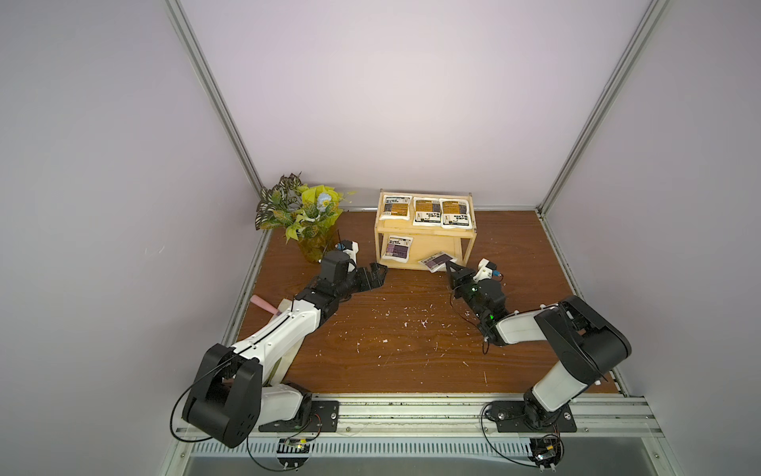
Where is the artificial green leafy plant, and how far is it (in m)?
(289, 204), 1.025 m
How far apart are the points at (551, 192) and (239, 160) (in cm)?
122.3
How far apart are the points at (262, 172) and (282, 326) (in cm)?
79.8
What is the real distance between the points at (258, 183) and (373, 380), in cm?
84.7
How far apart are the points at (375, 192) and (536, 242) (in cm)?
67.2
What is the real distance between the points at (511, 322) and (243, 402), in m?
0.541
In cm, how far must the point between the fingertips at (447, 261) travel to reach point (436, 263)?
3.6
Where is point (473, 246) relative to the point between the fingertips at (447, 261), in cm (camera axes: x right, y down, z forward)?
8.3, -4.9, -0.3
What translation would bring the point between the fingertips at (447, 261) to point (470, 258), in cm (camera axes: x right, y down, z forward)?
8.6, -0.9, 4.3
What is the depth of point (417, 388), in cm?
79.9
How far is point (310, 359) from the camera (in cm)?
85.4
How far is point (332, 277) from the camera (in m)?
0.658
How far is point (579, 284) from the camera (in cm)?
106.0
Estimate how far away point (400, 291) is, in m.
0.996
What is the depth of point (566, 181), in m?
1.112
